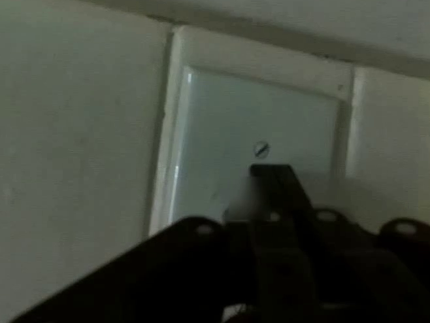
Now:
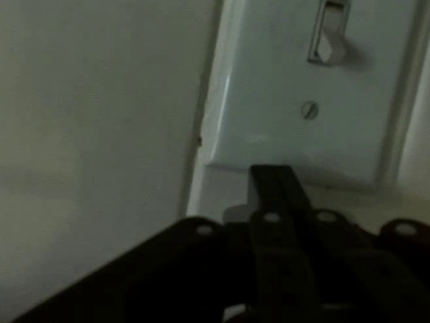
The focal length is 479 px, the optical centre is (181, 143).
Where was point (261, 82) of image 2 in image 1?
hidden
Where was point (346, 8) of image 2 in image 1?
hidden
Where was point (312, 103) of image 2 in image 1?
hidden
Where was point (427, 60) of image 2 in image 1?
hidden
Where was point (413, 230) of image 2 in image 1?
on the gripper
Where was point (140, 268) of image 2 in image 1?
on the gripper
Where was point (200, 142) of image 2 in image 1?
out of view
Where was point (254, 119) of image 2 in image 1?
hidden
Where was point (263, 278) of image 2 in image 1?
on the gripper
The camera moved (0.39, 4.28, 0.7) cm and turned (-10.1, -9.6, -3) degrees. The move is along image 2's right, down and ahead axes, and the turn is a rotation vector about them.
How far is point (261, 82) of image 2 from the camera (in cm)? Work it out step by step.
Same point in image 1: hidden, so can't triangulate
Estimated depth ≈ 17.5 cm
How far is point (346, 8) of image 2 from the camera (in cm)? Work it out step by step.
Same point in image 1: hidden, so can't triangulate
Estimated depth ≈ 17.4 cm
